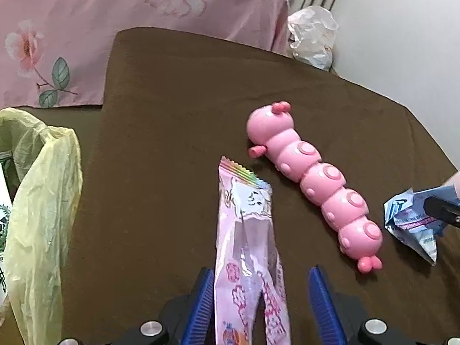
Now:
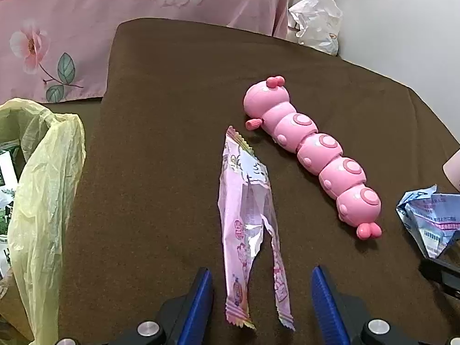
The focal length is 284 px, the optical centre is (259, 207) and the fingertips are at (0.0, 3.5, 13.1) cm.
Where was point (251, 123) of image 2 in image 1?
[254, 150]
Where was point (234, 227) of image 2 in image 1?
[227, 271]
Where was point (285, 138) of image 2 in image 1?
[288, 167]
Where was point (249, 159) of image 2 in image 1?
[245, 190]
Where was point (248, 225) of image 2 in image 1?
[243, 266]
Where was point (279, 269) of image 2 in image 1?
[273, 310]
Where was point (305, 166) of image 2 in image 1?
[308, 196]
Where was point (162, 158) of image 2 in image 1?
[164, 188]
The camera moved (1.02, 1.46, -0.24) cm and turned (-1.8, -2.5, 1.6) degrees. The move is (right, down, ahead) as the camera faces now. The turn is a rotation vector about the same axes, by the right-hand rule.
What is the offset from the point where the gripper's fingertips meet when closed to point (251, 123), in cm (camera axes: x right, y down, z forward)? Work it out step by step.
Same point in image 1: (254, 150)
Lens distortion: too large to triangulate
Estimated depth ≈ 19.6 cm
Right of the camera ≈ -0.6 cm
Down from the camera ≈ -6.0 cm
From the fingertips = (right, down, depth) − fingertips = (-0.6, -6.0, 19.6) − (0.0, 3.5, 13.1) = (-0.6, -9.5, 6.5) cm
Between the fingers? no
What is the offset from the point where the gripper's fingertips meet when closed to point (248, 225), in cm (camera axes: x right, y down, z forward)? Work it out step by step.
Same point in image 1: (243, 266)
Lens distortion: small
Without the rotation = (243, 266) rotated by (1.8, 2.5, -1.6) degrees = (257, 257)
Parallax in y = 257 − 225 = 32 px
Pixels from centre = 257 − 207 = 50 px
Depth = (focal length × move down − pixels from centre × move ahead) ÷ parallax = (284 × 1.46 − 50 × (-0.24)) ÷ 32 = (414.64 − (-12)) ÷ 32 = 426.64 ÷ 32 = 13.3 cm
Right of the camera = (x − centre x) × depth ÷ focal length = (248 − 259) × 13.3 ÷ 284 = -0.5 cm
Down from the camera = (y − centre y) × depth ÷ focal length = (225 − 207) × 13.3 ÷ 284 = 0.8 cm
From the fingertips = (right, down, depth) − fingertips = (-0.5, 0.8, 13.3) − (0.0, 3.5, 13.1) = (-0.5, -2.7, 0.2) cm
Between the fingers? no
